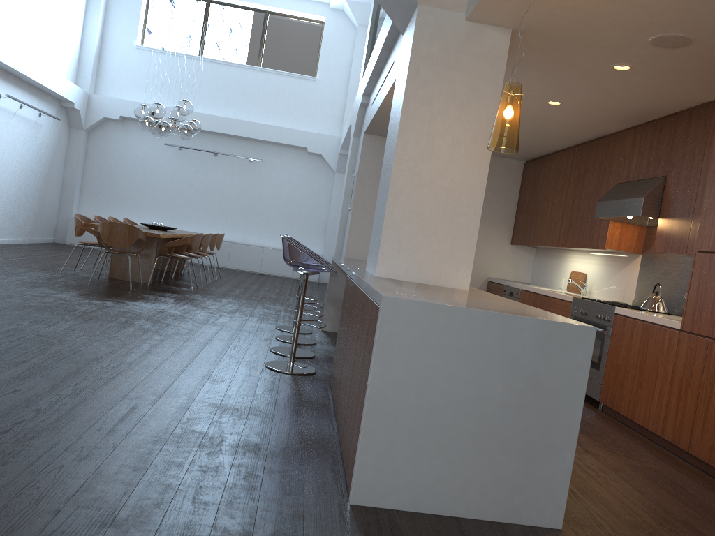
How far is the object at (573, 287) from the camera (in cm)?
711.5
